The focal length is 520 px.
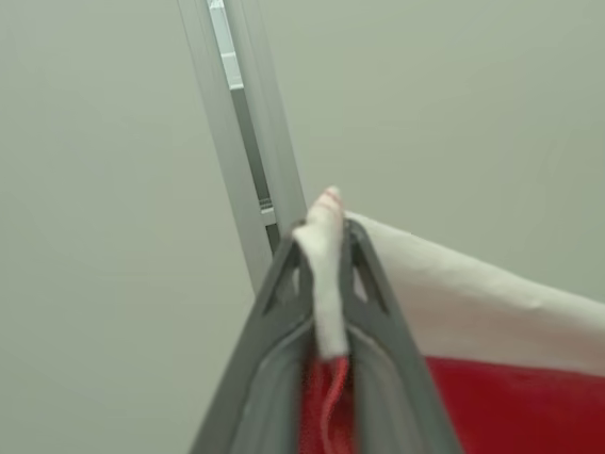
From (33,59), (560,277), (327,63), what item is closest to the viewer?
(33,59)

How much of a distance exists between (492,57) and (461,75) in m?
0.057

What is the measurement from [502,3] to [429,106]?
7.27 inches

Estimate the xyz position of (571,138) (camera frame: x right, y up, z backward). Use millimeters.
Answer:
(387, 128, -734)

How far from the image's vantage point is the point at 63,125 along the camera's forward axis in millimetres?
515

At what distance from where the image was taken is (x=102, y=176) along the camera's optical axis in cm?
52.8

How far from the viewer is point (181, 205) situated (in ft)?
1.824

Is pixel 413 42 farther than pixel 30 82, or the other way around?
pixel 413 42

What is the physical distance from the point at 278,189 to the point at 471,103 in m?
0.287

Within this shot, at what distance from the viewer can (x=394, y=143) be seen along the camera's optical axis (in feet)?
2.105

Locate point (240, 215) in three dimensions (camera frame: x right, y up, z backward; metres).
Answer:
(-0.069, 0.013, -0.582)

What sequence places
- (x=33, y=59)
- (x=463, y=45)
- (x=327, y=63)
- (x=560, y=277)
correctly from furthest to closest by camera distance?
(x=560, y=277), (x=463, y=45), (x=327, y=63), (x=33, y=59)

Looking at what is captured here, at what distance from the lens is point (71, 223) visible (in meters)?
0.519

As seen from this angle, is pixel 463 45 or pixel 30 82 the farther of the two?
pixel 463 45

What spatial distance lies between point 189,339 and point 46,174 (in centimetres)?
22.2

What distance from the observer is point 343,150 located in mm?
619

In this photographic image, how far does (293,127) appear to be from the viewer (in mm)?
598

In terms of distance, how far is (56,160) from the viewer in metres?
0.513

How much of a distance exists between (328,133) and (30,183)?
12.71 inches

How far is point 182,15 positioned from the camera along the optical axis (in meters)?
0.551

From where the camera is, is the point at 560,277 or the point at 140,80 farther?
the point at 560,277

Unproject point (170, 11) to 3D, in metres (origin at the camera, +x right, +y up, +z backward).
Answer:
(-0.140, 0.231, -0.547)

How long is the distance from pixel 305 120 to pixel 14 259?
0.337 metres
